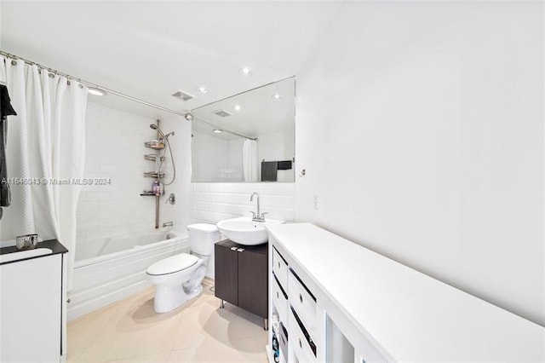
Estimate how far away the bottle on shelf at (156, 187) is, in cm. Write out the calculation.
Endpoints: (156, 179), (156, 196)
Real size ≈ 27.4 cm
Size in the image = 196 − 179 = 17 px
Focal length ≈ 180 px
Depth = focal length × real size / size in the image = 180 × 27.4 / 17 = 290.1 cm
